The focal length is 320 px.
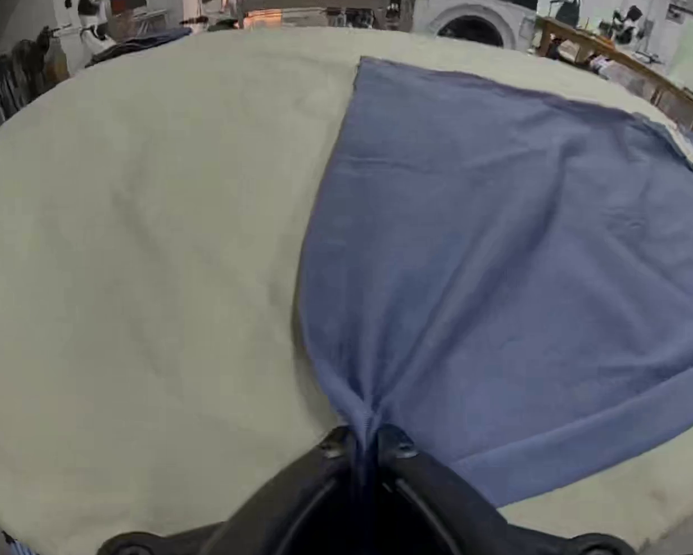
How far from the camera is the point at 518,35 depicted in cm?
111.3

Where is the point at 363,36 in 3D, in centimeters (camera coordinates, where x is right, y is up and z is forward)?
(3.3, 56.9, 61.8)

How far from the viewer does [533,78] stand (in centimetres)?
50.4

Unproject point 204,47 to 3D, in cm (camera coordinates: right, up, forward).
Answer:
(-30.8, 48.9, 52.8)

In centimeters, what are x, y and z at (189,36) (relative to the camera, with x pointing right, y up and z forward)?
(-48.1, 72.6, 71.8)

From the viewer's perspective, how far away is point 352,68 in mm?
374

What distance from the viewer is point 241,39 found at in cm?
57.6

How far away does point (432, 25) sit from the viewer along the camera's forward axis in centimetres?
114.9

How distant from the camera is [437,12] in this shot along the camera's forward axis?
109.3cm

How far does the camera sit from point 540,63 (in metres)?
0.703

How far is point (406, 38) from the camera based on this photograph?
651 millimetres

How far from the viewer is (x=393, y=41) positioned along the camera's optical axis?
591mm
